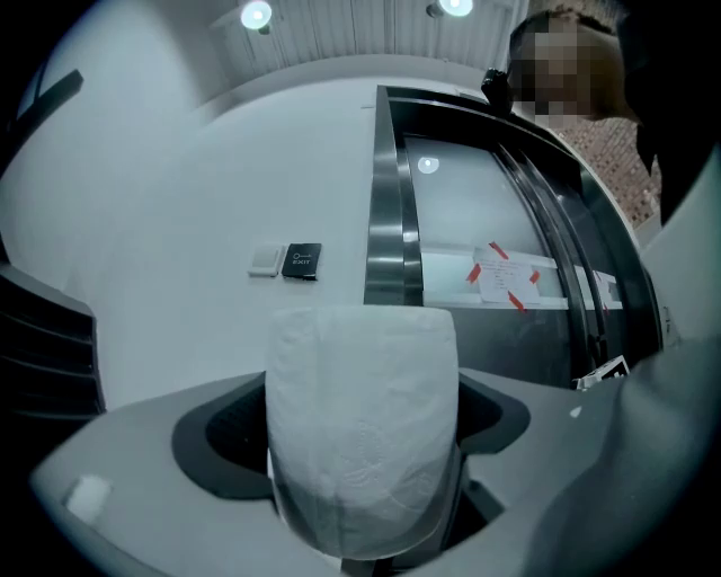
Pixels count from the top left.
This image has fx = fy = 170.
closer one? the white toilet paper roll at [364, 424] / the surface at [392, 259]
Answer: white toilet paper roll at [364, 424]
Is the surface at [276, 221] in front of the surface at [362, 301], as seen from the camera?
Answer: No
which is nearer, the surface at [295, 185] or the surface at [325, 263]
Answer: surface at [325, 263]
what depth is the surface at [309, 256] at
Use centimetres. No need to be exact.
Answer: 39
Calculate the distance from the surface at [325, 263] to the white toilet paper roll at [364, 424]. Use centimetres. No need to be exact.
Answer: 36
depth of the surface at [429, 281]
Use centimetres. No need to be exact.
Answer: 55
